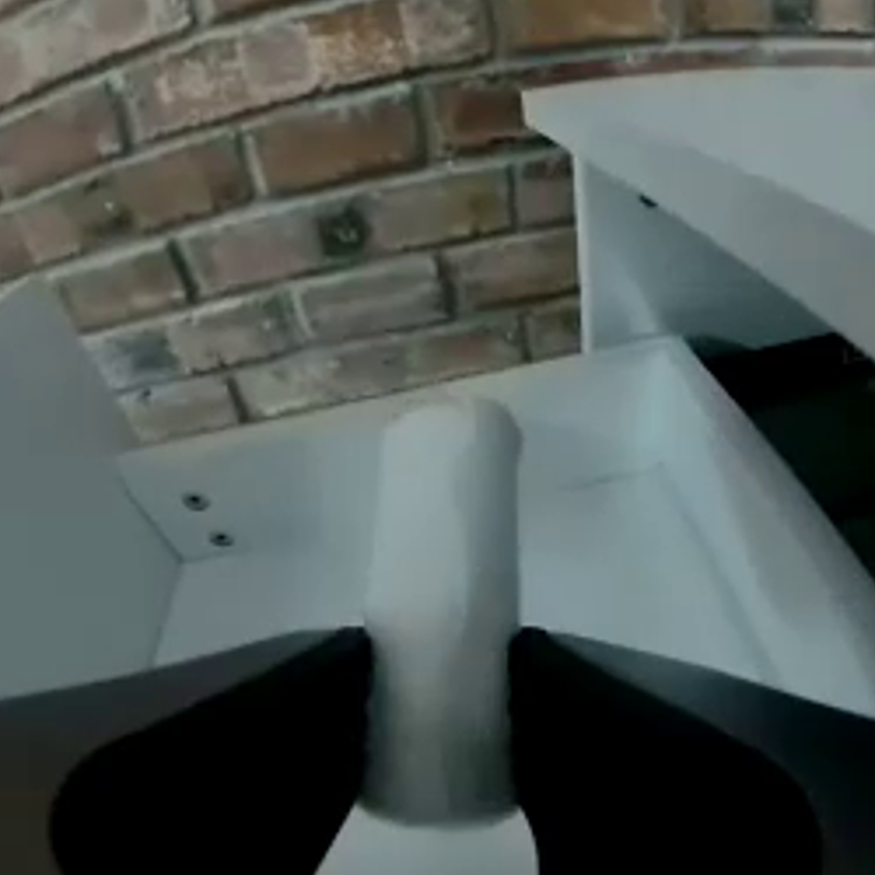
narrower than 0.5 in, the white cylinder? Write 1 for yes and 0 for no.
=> 0
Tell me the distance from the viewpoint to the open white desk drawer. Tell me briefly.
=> It's 9.2 in away.
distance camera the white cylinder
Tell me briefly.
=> It's 3.9 in away.
